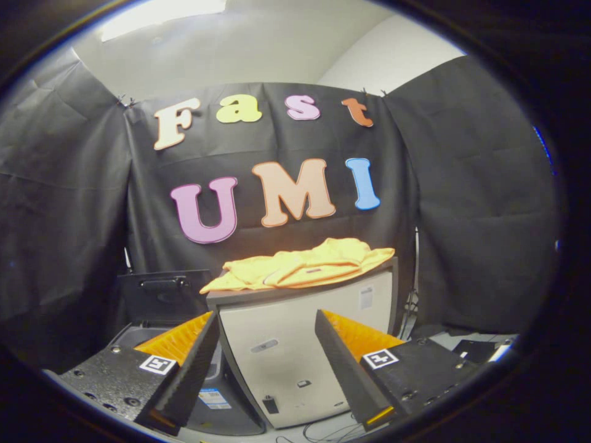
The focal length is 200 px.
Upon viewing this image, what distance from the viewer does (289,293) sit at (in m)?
0.32

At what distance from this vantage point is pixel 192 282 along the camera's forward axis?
0.54 meters

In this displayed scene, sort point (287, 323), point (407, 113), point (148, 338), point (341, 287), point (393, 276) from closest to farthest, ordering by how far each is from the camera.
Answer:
point (287, 323)
point (341, 287)
point (393, 276)
point (148, 338)
point (407, 113)

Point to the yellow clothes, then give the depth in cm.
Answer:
(304, 264), 40.2 cm

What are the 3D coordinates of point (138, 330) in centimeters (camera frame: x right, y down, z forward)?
(-53.1, 43.6, 43.7)

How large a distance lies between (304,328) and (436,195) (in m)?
1.05

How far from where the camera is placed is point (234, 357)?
289 millimetres

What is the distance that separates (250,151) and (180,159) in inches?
12.93

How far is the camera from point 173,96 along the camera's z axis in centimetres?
75.8

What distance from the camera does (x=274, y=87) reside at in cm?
91.5

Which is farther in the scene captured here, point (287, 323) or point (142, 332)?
point (142, 332)

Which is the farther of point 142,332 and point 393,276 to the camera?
point 142,332

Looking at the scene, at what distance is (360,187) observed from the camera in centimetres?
93.3

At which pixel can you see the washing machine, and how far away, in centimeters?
(162, 307), 50.7 centimeters

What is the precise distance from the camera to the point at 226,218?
0.80 metres

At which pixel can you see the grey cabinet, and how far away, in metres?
(295,351), 0.322 metres

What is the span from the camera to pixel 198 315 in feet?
1.77

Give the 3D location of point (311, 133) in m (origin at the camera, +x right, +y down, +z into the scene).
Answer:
(0.092, -0.497, 0.905)

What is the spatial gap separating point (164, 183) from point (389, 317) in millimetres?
1017

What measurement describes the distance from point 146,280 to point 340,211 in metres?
0.84
